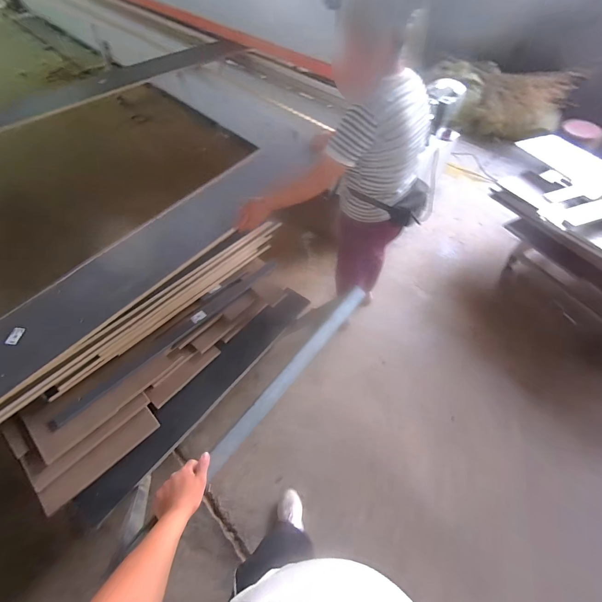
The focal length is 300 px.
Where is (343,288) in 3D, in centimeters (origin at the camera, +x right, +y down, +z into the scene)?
(21.7, -6.3, 154.2)

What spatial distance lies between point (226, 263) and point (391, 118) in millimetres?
939

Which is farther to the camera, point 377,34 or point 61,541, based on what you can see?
point 61,541

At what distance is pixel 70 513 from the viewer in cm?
127.4

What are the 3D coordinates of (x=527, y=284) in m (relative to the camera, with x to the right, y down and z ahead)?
(1.576, -0.114, 2.085)

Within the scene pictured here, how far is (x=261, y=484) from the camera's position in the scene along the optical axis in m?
1.464

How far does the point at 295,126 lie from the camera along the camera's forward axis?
89.10 inches

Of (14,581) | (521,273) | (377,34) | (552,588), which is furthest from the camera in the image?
(521,273)

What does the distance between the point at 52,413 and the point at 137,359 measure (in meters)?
0.321

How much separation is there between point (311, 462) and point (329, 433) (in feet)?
0.558

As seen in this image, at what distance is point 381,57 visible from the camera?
1036 mm

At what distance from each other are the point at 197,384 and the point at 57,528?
2.643 ft

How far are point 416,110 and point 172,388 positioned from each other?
1449 millimetres

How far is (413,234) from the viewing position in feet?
8.711

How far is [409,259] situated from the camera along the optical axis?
2712 millimetres

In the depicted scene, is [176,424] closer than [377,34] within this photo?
No

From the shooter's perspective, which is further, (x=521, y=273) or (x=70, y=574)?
(x=521, y=273)

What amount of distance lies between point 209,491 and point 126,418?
1.761ft

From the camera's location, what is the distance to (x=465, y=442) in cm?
180.0

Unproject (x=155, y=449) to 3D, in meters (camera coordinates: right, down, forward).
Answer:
(-0.560, 0.574, 1.156)

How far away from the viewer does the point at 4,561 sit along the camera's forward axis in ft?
3.758

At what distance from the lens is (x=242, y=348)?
5.349 ft

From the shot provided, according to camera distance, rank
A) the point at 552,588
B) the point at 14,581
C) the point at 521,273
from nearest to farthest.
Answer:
the point at 14,581 → the point at 552,588 → the point at 521,273
